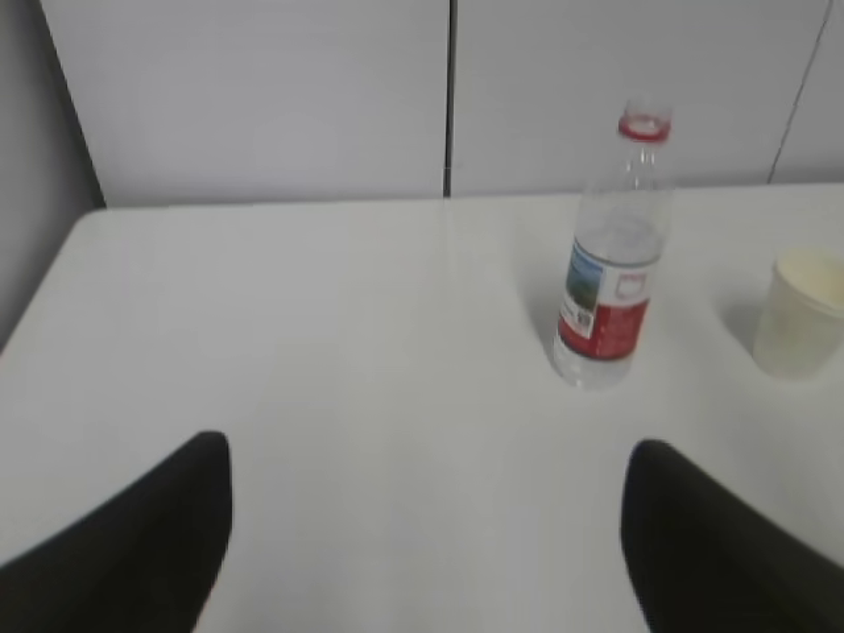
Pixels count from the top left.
Q: how far ahead of the gripper tips is the bottle along its axis
A: 32.1 cm
Q: Sideways move to line up with the bottle, please.
A: 12.4 cm to the right
